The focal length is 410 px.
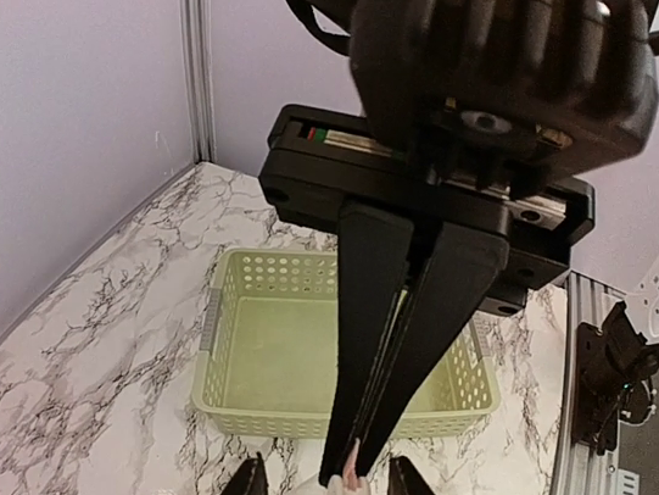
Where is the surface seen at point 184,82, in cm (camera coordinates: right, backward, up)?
(-25.9, -67.1, 29.9)

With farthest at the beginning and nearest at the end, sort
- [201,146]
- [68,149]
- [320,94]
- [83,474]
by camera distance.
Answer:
[201,146]
[320,94]
[68,149]
[83,474]

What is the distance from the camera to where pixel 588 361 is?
1.565ft

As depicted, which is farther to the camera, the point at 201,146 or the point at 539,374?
the point at 201,146

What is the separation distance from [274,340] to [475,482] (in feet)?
0.945

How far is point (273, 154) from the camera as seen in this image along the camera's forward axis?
11.5cm

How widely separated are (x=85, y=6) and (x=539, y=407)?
78.9 centimetres

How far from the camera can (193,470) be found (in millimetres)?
364

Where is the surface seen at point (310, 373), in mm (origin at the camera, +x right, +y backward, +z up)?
(-22, -460, -145)

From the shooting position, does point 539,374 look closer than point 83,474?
No

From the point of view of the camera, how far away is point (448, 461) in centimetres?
39.2

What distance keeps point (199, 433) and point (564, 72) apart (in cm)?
45.0

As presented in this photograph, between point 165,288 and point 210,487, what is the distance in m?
0.280

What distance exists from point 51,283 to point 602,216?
2.792ft

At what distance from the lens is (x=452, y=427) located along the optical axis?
1.276ft

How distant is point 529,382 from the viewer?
18.48 inches

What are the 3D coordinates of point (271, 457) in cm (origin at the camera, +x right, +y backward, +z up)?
(-6.0, -38.4, -21.6)

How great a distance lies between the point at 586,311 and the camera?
56.6 centimetres

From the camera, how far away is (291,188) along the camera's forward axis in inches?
4.55

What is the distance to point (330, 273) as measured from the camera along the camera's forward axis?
51.3 centimetres

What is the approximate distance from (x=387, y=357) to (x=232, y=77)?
2.236 feet

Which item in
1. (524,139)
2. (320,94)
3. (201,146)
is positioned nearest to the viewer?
(524,139)

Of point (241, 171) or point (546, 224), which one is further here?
point (241, 171)
